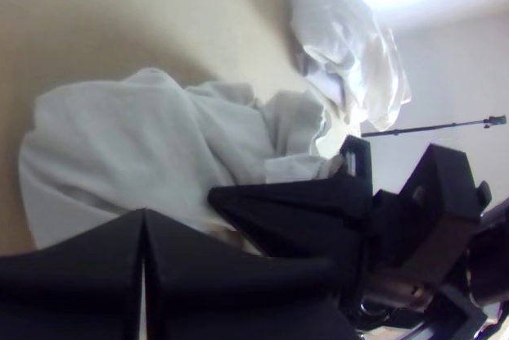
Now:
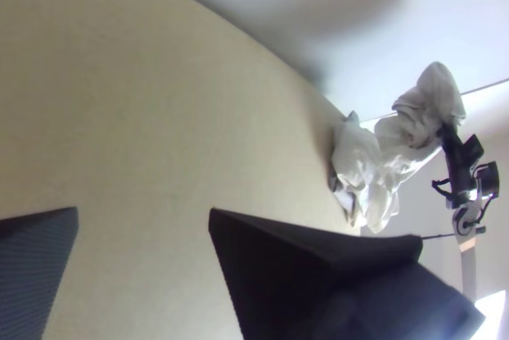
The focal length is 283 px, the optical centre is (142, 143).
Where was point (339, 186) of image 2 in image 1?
[311, 65]
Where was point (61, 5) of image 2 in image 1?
out of view
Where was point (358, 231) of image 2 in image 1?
[357, 129]
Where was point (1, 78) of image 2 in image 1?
out of view
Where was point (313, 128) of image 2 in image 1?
out of view
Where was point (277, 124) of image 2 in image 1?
out of view
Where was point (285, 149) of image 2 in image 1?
[177, 14]
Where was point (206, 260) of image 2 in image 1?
out of view
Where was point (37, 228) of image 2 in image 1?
on the gripper
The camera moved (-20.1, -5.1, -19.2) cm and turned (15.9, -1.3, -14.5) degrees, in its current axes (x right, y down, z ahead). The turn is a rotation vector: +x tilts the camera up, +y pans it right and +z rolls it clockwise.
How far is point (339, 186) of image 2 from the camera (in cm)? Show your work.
In image 1: (311, 65)
Lens distortion: too large to triangulate
Depth ≈ 55.2 cm
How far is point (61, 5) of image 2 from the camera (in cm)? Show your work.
In image 1: out of view, so can't triangulate
Depth ≈ 29.3 cm
